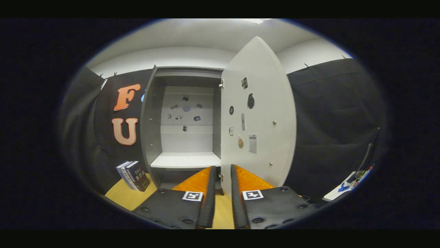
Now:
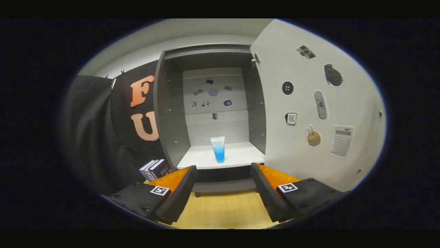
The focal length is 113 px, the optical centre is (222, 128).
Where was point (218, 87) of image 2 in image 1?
[191, 104]
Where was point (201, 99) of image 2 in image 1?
[176, 113]
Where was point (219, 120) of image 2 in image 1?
[188, 132]
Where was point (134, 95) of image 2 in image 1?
[119, 100]
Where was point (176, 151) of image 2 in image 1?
[151, 153]
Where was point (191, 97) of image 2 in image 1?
[168, 110]
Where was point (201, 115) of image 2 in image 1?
[174, 126]
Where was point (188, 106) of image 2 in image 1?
[164, 118]
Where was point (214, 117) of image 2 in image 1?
[184, 130]
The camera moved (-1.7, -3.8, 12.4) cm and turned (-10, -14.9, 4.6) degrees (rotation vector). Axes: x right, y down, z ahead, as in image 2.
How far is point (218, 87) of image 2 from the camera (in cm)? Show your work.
Match in image 1: (191, 104)
Lens distortion: too large to triangulate
Depth by eye ≈ 61.0 cm
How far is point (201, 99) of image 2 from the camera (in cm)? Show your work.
Match in image 1: (176, 113)
Lens distortion: too large to triangulate
Depth by eye ≈ 61.9 cm
